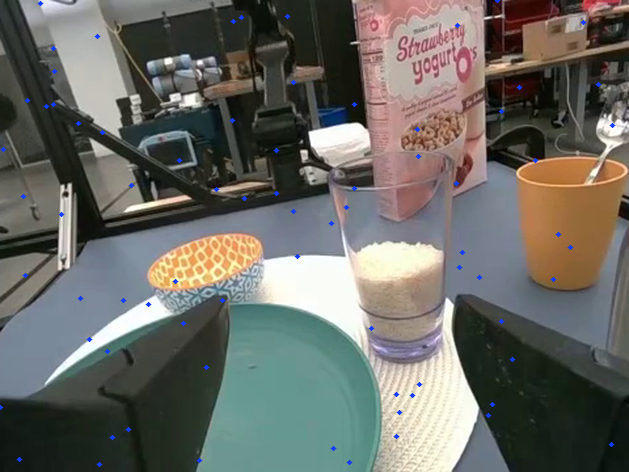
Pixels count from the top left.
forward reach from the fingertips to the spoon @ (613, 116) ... 27.0cm.
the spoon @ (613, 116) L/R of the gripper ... Right.
